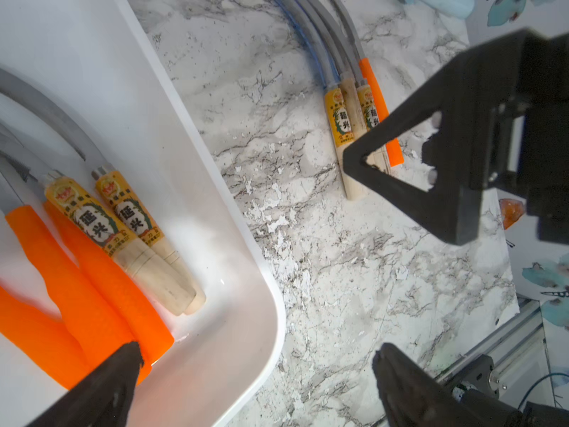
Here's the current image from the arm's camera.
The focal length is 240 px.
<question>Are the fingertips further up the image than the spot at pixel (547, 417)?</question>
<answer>Yes.</answer>
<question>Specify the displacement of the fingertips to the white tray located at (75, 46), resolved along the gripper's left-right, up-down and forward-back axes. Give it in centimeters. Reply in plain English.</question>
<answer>15.1 centimetres to the left, 11.7 centimetres up and 18.2 centimetres forward to reach the white tray located at (75, 46).</answer>
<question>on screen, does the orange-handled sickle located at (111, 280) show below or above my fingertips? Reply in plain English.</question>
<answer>In the photo, the orange-handled sickle located at (111, 280) is above the fingertips.</answer>
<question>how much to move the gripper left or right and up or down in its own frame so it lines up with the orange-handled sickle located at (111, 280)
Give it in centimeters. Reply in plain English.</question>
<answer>The alignment correction needed for the orange-handled sickle located at (111, 280) in the tool frame is 10.9 centimetres to the left and 3.7 centimetres down.</answer>
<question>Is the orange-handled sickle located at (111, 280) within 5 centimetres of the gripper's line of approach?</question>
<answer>no</answer>
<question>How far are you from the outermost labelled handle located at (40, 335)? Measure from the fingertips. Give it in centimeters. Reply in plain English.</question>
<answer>The fingertips are 16.3 centimetres from the outermost labelled handle located at (40, 335).</answer>
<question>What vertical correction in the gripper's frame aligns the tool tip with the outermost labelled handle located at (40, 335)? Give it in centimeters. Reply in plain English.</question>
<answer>For the arm to point straight at the outermost labelled handle located at (40, 335), its up/down shift in the gripper's own frame is 5.4 centimetres down.</answer>
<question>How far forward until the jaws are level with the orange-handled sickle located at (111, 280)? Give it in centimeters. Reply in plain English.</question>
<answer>8.2 centimetres from the fingertips.</answer>
